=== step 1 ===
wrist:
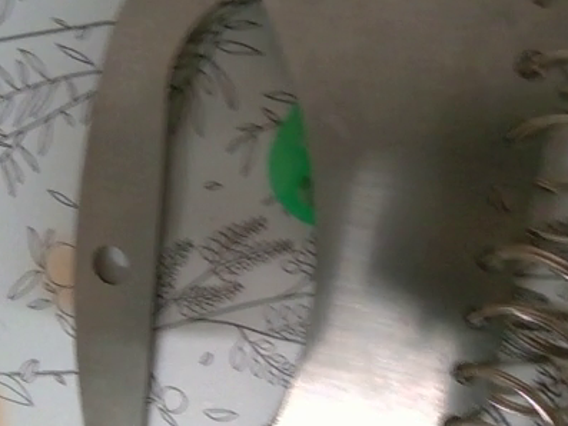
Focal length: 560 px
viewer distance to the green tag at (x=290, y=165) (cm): 10
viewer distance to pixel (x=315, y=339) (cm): 10
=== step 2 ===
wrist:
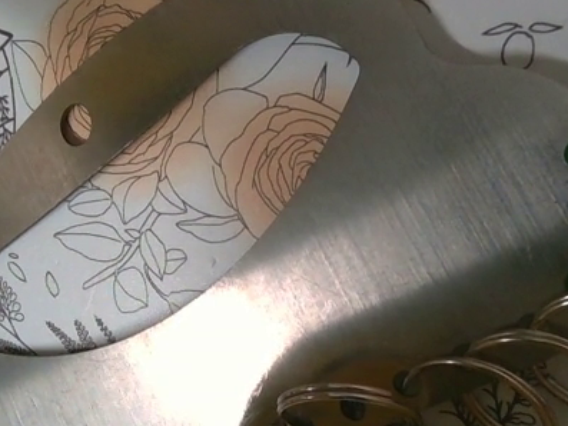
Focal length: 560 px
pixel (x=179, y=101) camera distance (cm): 10
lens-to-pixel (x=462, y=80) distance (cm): 8
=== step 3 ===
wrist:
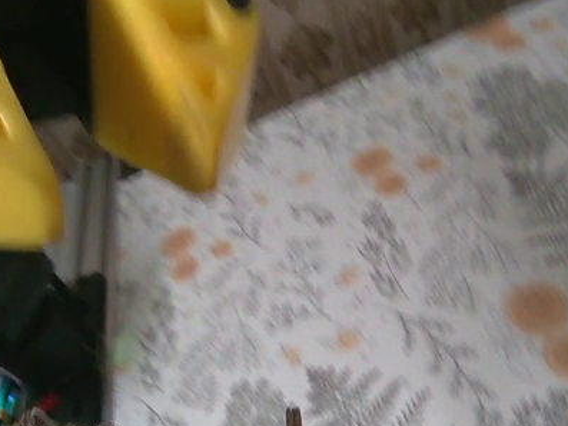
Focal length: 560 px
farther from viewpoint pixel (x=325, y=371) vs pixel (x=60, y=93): pixel (x=325, y=371)
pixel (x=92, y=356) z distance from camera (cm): 46
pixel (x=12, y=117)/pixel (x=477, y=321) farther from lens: pixel (x=477, y=321)
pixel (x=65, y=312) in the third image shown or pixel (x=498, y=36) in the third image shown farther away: pixel (x=498, y=36) in the third image shown
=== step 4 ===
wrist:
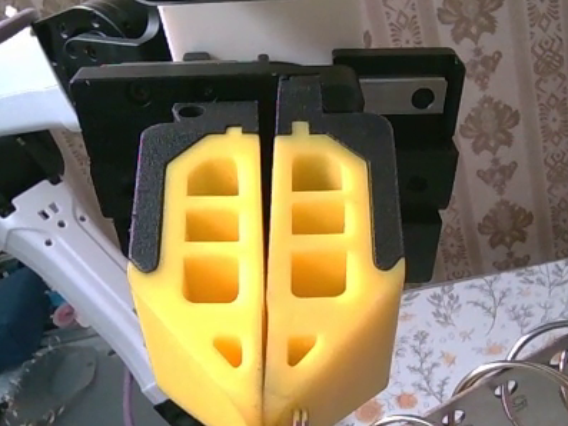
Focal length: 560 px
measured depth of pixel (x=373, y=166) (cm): 12
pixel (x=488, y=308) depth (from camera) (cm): 62
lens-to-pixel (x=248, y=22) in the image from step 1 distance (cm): 11
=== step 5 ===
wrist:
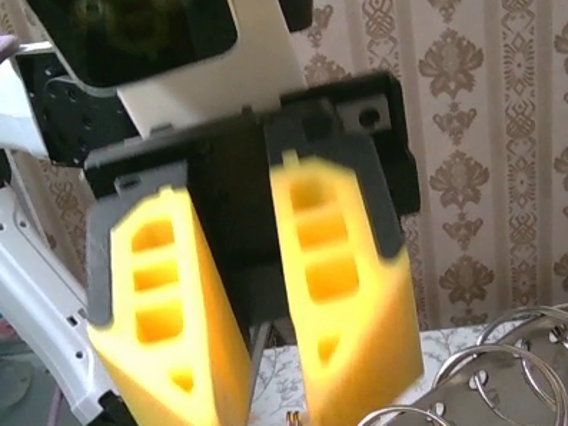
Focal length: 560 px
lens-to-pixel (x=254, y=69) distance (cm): 16
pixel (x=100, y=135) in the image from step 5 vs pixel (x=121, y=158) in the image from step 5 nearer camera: pixel (x=121, y=158) in the image from step 5
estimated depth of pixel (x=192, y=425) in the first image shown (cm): 11
